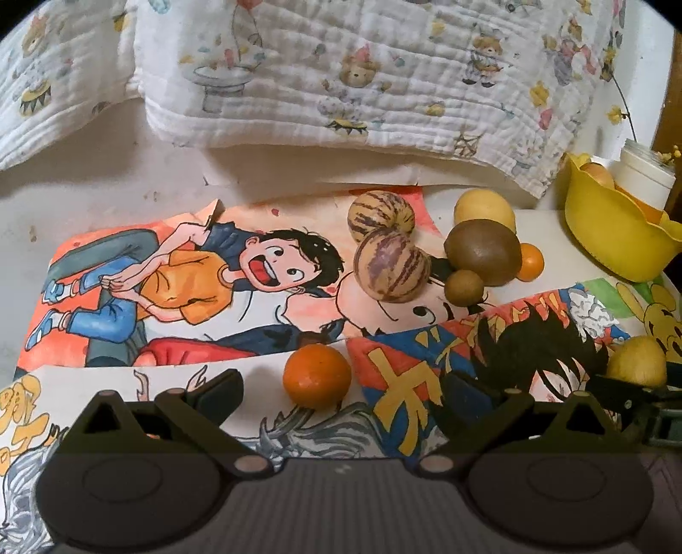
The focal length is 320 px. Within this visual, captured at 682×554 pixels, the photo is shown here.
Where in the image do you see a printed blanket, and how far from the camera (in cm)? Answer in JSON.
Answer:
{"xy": [341, 73], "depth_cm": 18.2}

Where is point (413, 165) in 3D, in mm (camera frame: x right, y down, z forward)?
(65, -122, 274)

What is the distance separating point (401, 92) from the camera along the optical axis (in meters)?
0.209

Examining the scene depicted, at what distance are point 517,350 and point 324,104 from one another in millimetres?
217

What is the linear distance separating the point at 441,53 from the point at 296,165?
0.510 ft

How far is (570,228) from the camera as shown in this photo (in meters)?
0.325

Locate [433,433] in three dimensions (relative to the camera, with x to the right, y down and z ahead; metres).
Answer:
(0.047, 0.072, 0.150)

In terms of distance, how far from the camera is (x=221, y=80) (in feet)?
0.435

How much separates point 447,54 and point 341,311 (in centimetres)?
22.5

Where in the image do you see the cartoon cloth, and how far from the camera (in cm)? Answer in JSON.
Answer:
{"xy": [171, 277], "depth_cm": 20.7}

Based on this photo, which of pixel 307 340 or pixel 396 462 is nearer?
pixel 396 462

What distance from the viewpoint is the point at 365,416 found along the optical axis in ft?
0.506

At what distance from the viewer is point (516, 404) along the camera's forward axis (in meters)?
0.084

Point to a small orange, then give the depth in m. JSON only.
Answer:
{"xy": [316, 376], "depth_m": 0.146}

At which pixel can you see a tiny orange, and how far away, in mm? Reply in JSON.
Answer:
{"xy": [530, 262], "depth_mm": 242}

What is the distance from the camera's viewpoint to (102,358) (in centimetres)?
14.8

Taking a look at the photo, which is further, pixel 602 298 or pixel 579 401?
pixel 602 298

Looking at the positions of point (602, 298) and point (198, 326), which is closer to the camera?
point (198, 326)

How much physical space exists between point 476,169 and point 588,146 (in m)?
0.237

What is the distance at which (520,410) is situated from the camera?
80 millimetres

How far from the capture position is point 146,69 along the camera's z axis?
0.385 feet

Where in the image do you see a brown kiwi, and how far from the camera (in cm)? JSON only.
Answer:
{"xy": [483, 252], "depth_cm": 22.2}

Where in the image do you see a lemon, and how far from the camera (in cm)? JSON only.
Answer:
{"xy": [484, 209], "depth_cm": 25.6}
